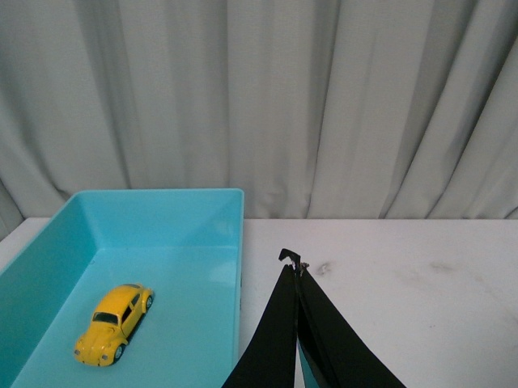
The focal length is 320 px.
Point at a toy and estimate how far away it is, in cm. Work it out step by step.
Position in the image: (117, 314)
Endpoints: (94, 312), (130, 334)
Span in the image = sqrt((130 - 94)^2 + (334 - 312)^2) = 42 px
Actual span ≈ 4.5 cm
Depth = focal length * actual span / span in the image = 320 * 4.5 / 42 = 34.3 cm
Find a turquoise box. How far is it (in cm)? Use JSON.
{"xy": [173, 242], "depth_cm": 50.7}
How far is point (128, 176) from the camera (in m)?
0.518
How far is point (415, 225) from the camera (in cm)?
57.6
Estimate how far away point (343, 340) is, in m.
0.068
